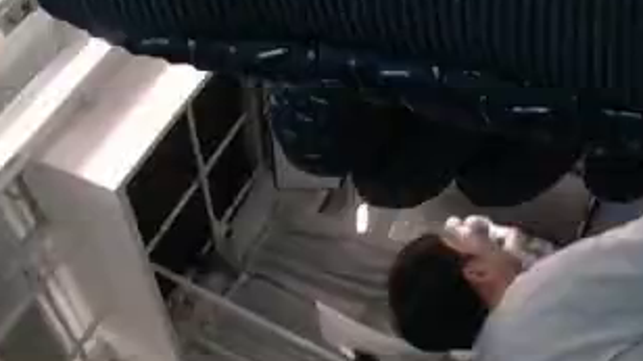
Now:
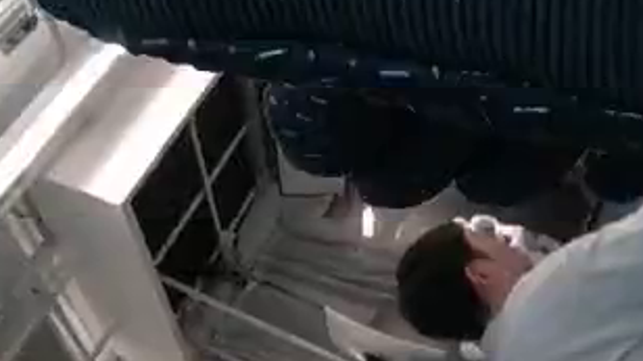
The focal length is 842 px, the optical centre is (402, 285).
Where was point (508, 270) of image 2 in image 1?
[502, 271]
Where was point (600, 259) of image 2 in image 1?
[595, 264]
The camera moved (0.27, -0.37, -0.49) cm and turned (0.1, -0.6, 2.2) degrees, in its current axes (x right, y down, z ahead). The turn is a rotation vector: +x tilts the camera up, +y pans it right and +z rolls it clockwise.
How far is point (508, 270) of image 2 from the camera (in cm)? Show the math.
Same point in image 1: (502, 271)
Lens distortion: small
Without the rotation = (502, 271) rotated by (-0.1, 0.6, -2.2) degrees = (510, 268)
Shift in x = 510 − 508 = 2 px, too small to triangulate
Depth ≈ 119.5 cm
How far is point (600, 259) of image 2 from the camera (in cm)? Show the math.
Same point in image 1: (595, 264)
Lens distortion: small
Without the rotation = (595, 264) rotated by (-0.1, 0.6, -2.2) degrees = (603, 258)
Shift in x = 603 − 600 = 3 px, too small to triangulate
Depth ≈ 99.9 cm
